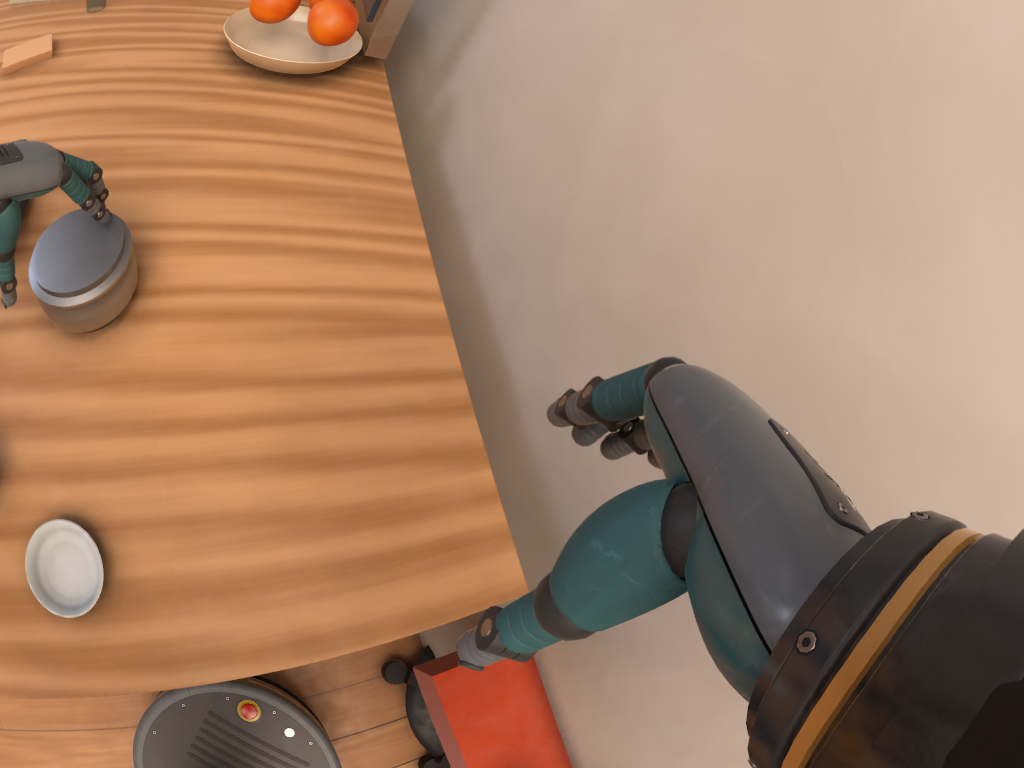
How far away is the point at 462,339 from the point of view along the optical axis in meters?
0.73

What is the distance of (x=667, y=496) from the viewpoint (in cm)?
9.6

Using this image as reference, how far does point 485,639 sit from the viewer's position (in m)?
0.13

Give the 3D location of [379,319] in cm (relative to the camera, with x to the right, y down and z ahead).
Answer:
(-14.8, -7.2, 48.8)

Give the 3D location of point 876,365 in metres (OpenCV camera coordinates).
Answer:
(0.265, -0.013, 0.255)

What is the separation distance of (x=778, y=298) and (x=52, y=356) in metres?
0.65

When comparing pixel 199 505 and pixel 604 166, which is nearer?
pixel 199 505

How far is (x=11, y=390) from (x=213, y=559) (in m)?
0.27

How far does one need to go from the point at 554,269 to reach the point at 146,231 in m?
0.49

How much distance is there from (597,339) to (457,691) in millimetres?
528

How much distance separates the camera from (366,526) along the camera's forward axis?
39.0 cm

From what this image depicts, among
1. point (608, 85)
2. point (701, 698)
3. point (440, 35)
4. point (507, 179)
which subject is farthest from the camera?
point (440, 35)

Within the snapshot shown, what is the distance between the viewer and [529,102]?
0.54 meters

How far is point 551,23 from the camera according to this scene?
19.06 inches

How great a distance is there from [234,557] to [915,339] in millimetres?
554

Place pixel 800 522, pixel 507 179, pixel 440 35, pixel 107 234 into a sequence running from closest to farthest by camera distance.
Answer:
1. pixel 800 522
2. pixel 107 234
3. pixel 507 179
4. pixel 440 35

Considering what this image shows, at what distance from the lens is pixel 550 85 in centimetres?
50.3

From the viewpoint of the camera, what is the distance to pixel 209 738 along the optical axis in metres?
0.53

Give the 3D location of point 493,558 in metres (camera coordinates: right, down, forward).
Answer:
(-0.019, 0.179, 0.442)

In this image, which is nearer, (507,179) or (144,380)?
(144,380)

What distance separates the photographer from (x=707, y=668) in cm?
37.9

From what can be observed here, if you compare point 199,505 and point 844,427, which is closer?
point 844,427

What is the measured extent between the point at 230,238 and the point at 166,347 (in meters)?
0.15
